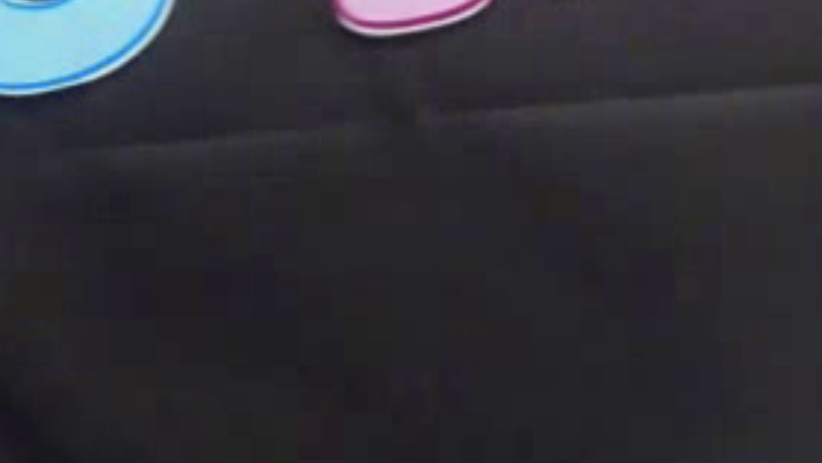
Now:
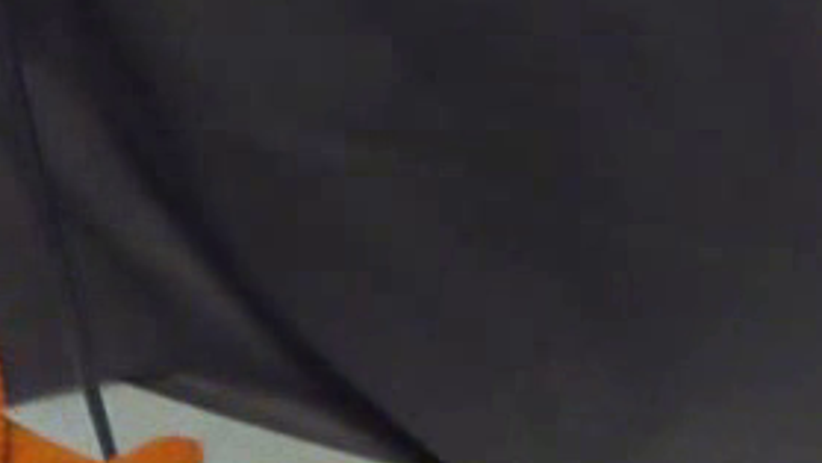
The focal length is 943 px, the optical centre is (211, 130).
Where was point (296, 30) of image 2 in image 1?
[187, 376]
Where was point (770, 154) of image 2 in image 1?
[667, 376]
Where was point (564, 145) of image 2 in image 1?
[470, 423]
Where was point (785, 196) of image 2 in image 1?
[696, 406]
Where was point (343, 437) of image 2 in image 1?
out of view
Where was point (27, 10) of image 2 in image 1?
out of view
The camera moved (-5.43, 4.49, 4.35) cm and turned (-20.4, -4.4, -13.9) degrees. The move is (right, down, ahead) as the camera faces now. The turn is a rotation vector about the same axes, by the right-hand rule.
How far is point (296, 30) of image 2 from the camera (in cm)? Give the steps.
In image 1: (187, 376)
Lens distortion: too large to triangulate
Estimated depth ≈ 81.3 cm
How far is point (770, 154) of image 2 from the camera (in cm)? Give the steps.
In image 1: (667, 376)
Lens distortion: too large to triangulate
Estimated depth ≈ 62.3 cm
